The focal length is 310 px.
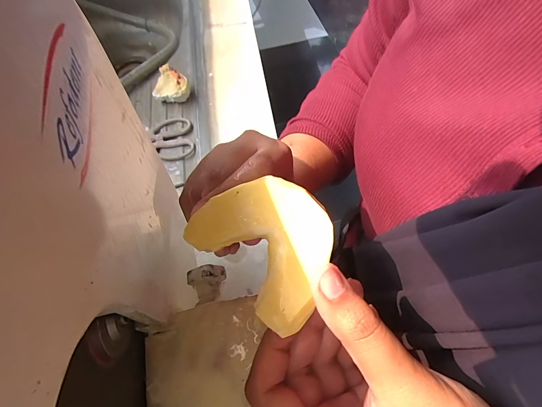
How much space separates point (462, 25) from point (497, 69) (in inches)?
1.22

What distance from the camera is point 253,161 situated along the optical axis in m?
0.157

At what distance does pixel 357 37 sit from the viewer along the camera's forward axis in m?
0.299

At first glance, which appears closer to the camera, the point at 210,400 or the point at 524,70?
the point at 524,70

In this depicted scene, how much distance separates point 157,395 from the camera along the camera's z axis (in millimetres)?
197

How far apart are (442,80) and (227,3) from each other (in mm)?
753

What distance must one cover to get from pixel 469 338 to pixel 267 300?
0.330 feet

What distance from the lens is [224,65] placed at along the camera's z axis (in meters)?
0.578

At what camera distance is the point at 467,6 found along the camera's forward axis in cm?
16.0

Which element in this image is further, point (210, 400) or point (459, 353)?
point (210, 400)

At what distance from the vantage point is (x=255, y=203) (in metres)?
0.141

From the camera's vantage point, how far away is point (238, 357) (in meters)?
0.207

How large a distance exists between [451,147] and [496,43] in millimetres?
52

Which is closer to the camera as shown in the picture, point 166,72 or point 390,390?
point 390,390

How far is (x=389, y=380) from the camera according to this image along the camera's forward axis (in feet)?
0.366

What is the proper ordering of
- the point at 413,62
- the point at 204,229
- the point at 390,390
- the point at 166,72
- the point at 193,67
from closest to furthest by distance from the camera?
the point at 390,390, the point at 204,229, the point at 413,62, the point at 166,72, the point at 193,67

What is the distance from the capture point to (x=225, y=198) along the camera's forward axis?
5.66 inches

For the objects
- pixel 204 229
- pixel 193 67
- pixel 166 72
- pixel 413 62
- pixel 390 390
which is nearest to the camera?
pixel 390 390

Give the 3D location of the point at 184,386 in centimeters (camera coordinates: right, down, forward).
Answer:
(-5.5, 11.6, 19.9)

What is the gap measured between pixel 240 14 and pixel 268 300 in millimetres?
850

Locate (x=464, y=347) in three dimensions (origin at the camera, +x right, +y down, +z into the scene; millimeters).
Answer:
(95, 71, 153)

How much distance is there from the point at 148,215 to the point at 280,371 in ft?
0.477

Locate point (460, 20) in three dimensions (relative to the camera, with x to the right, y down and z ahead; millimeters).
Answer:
(99, -96, 164)
